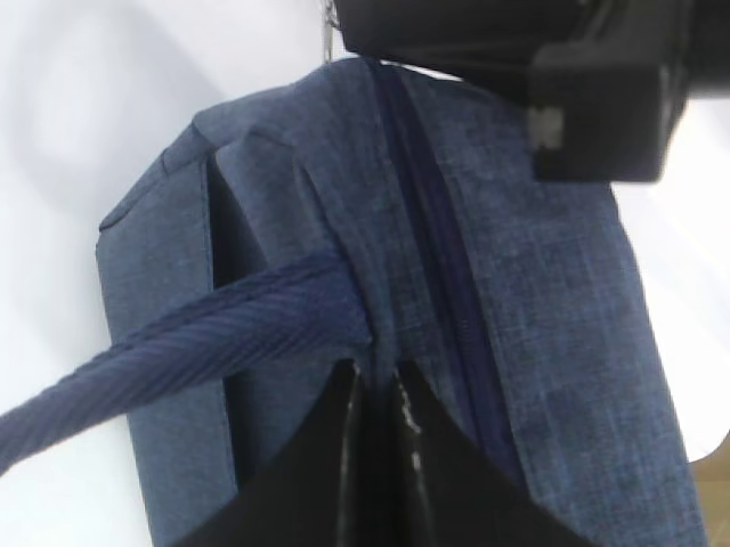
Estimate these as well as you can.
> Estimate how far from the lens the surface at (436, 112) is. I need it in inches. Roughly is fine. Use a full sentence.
The surface at (436, 112) lies at roughly 5 in from the camera.
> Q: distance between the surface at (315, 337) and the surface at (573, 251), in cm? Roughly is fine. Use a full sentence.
The segment joining the surface at (315, 337) and the surface at (573, 251) has a length of 6 cm.
